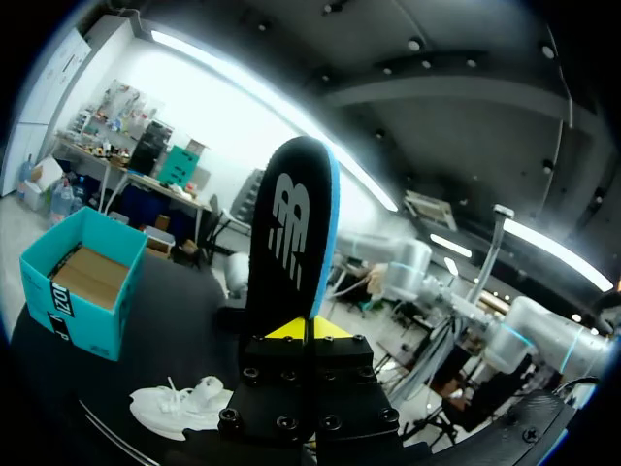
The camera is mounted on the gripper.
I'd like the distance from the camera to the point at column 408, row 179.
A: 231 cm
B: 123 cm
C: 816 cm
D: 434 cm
D
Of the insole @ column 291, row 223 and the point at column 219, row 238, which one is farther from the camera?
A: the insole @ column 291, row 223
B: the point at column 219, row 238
B
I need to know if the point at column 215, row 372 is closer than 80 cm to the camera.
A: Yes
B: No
A
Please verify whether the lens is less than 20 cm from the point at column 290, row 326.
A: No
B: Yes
B
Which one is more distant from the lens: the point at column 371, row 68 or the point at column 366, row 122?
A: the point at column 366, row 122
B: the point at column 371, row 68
A
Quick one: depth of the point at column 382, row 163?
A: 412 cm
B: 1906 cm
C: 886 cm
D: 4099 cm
A
